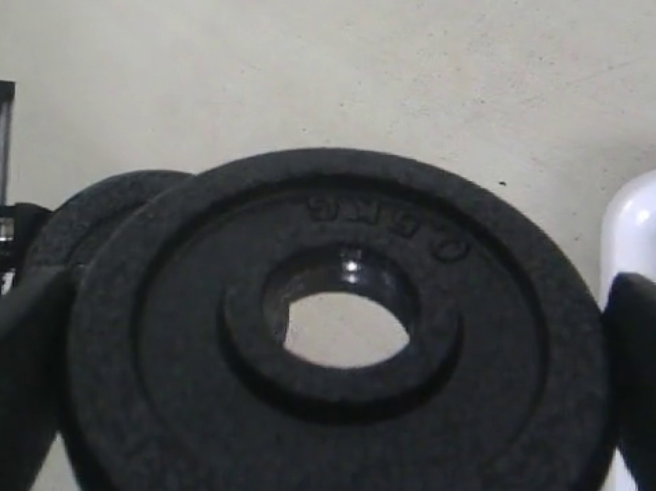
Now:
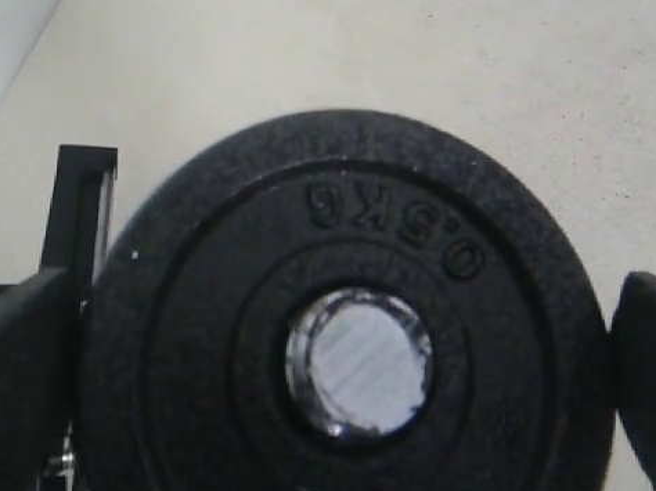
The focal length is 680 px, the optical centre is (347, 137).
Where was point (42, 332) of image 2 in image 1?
on the gripper
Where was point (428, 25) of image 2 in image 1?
out of view
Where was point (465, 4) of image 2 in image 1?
out of view
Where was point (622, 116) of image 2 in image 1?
[479, 32]
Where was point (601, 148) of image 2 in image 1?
[462, 61]
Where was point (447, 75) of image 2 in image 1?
[330, 0]
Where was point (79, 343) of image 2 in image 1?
on the gripper
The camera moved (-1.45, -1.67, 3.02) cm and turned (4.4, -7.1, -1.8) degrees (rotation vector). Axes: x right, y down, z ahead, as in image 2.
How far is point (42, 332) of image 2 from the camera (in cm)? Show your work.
In image 1: it moves with the camera, so can't triangulate
Estimated depth ≈ 10.9 cm
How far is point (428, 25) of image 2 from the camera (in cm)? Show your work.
In image 1: out of view, so can't triangulate
Estimated depth ≈ 43.5 cm
